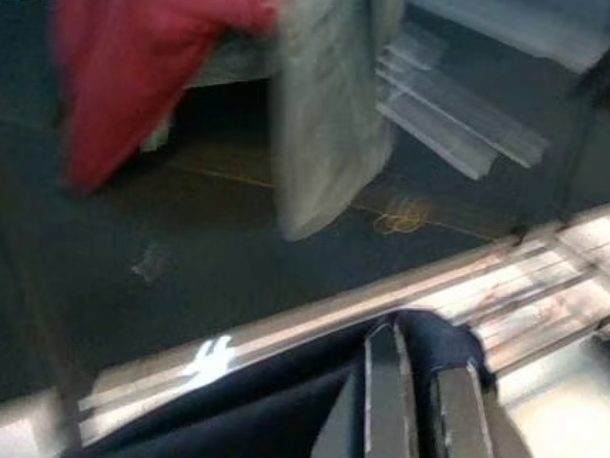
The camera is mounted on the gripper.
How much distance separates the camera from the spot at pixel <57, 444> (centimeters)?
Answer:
83.9 centimeters
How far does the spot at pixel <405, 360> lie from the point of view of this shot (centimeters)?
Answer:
9.1 centimeters
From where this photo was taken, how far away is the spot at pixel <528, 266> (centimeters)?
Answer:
115.3 centimeters
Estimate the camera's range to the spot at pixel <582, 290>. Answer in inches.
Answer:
43.7 inches
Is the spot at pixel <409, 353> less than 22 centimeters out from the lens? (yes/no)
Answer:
Yes
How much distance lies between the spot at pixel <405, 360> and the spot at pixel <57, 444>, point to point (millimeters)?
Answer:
873 millimeters
